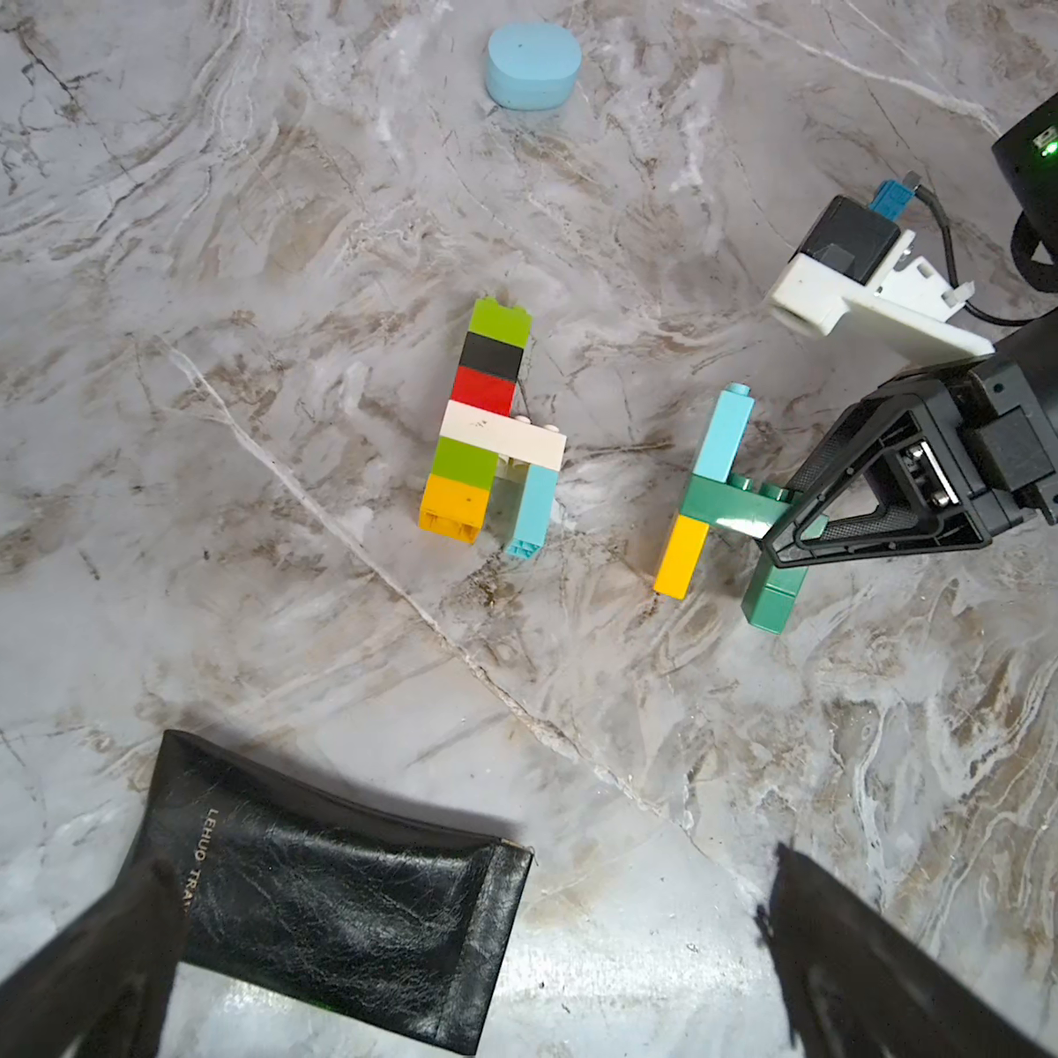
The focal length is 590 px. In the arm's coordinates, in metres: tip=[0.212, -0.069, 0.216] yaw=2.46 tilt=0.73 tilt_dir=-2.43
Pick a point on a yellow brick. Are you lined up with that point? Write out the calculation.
Yellow brick: pixel (687, 538)
Going straight down, the gripper lands at: (410, 765)
Error right in the picture ≈ 0.135 m
Error up in the picture ≈ 0.103 m
Picture right, in the arm's axes = (cos(yaw), sin(yaw)) = (cos(2.46), sin(2.46)) = (-0.777, 0.630)
Picture up, in the arm's axes = (-sin(yaw), cos(yaw)) = (-0.630, -0.777)
Move = error right * picture right + error up * picture up = 0.135 * (-0.777, 0.630) + 0.103 * (-0.630, -0.777) = (-0.170, 0.005) m
Goal = tip + move = (0.212, -0.069) + (-0.170, 0.005) = (0.042, -0.064) m
Length of the move = sqrt((-0.170)^2 + 0.005^2) = 0.170 m
Lined up (within 0.02 m)? 0.170 >= 0.02, so no
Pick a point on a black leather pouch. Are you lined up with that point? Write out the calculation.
Black leather pouch: pixel (346, 905)
Going straight down, the gripper lands at: (410, 765)
Error right in the picture ≈ -0.028 m
Error up in the picture ≈ -0.055 m
Picture right, in the arm's axes = (cos(yaw), sin(yaw)) = (cos(2.46), sin(2.46)) = (-0.777, 0.630)
Picture up, in the arm's axes = (-sin(yaw), cos(yaw)) = (-0.630, -0.777)
Move = error right * picture right + error up * picture up = -0.028 * (-0.777, 0.630) + (-0.055) * (-0.630, -0.777) = (0.056, 0.025) m
Goal = tip + move = (0.212, -0.069) + (0.056, 0.025) = (0.268, -0.044) m
Length of the move = sqrt(0.056^2 + 0.025^2) = 0.061 m
Lined up (within 0.02 m)? 0.061 >= 0.02, so no
